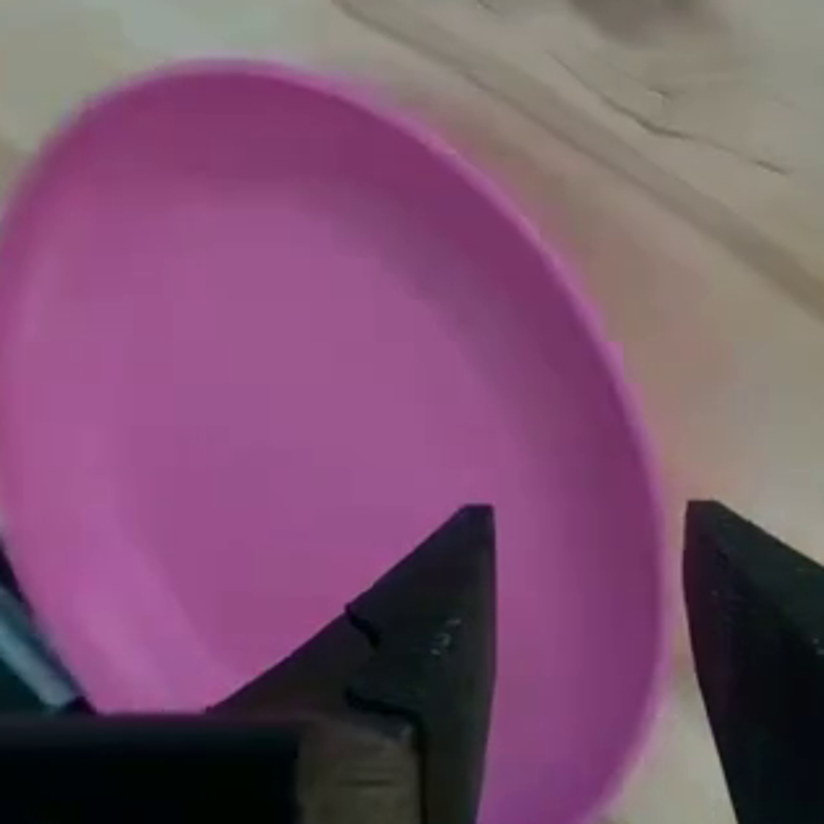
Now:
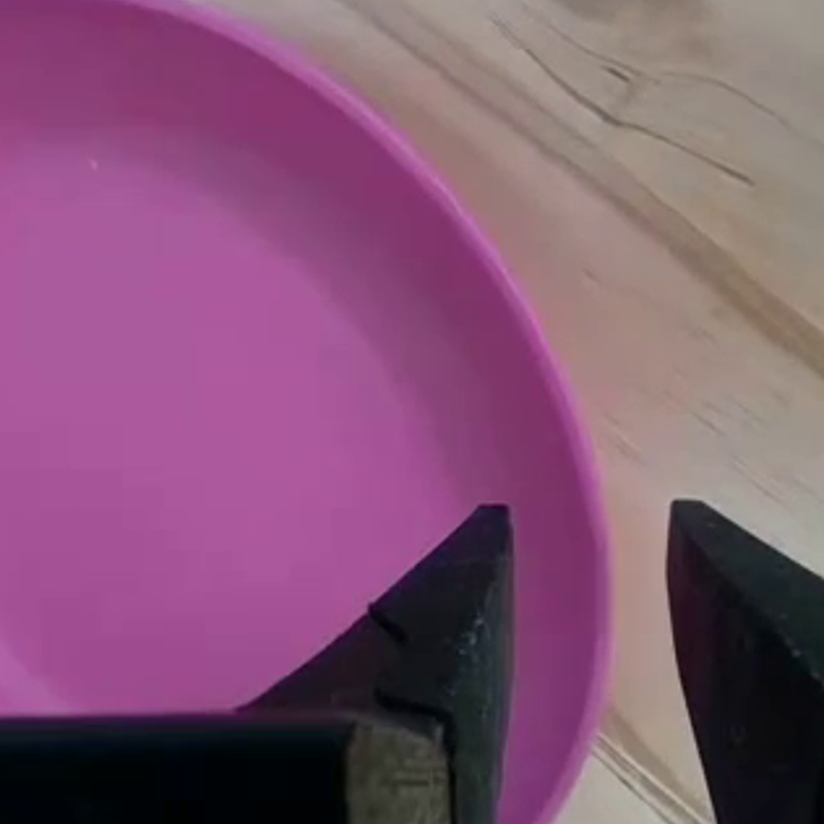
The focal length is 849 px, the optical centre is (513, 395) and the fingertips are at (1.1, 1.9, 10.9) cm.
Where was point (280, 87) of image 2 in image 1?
[380, 131]
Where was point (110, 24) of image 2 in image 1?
[255, 97]
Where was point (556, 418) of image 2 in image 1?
[621, 414]
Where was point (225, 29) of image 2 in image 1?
[334, 90]
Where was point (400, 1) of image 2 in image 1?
[477, 50]
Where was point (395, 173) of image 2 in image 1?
[475, 194]
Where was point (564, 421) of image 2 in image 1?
[628, 416]
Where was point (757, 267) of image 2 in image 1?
[797, 249]
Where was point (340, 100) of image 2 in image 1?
[427, 137]
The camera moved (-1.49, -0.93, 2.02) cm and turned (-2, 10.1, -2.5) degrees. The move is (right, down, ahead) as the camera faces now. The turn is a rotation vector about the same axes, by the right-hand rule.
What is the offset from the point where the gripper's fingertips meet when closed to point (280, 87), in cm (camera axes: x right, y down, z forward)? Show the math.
In image 1: (380, 131)
Lens distortion: small
Corrected for the turn = (380, 131) rotated by (2, -10.1, 2.5) degrees = (231, 76)
Shift in x = 231 − 280 = -49 px
Pixels from centre = 231 − 513 = -282 px
Depth = (focal length × move right − pixels from centre × move ahead) / shift = (849 × (-1.49) − (-282) × 2.02) / (-49) = (-1265.01 − (-569.64)) / (-49) = -695.37 / (-49) = 14.2 cm
Right of the camera = (x − centre x) × depth / focal length = (280 − 513) × 14.2 / 849 = -3.9 cm
Down from the camera = (y − centre y) × depth / focal length = (87 − 395) × 14.2 / 849 = -5.2 cm
From the fingertips = (right, down, depth) − fingertips = (-3.9, -5.2, 14.2) − (1.1, 1.9, 10.9) = (-5.0, -7.1, 3.3) cm
Between the fingers? no
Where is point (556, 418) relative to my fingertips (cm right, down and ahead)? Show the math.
In image 1: (621, 414)
Lens distortion: small
Corrected for the turn = (621, 414) rotated by (2, -10.1, 2.5) degrees = (470, 386)
Shift in x = 470 − 556 = -86 px
Pixels from centre = 470 − 513 = -43 px
Depth = (focal length × move right − pixels from centre × move ahead) / shift = (849 × (-1.49) − (-43) × 2.02) / (-86) = (-1265.01 − (-86.86)) / (-86) = -1178.15 / (-86) = 13.7 cm
Right of the camera = (x − centre x) × depth / focal length = (556 − 513) × 13.7 / 849 = 0.7 cm
Down from the camera = (y − centre y) × depth / focal length = (418 − 395) × 13.7 / 849 = 0.4 cm
From the fingertips = (right, down, depth) − fingertips = (0.7, 0.4, 13.7) − (1.1, 1.9, 10.9) = (-0.4, -1.5, 2.8) cm
Between the fingers? no
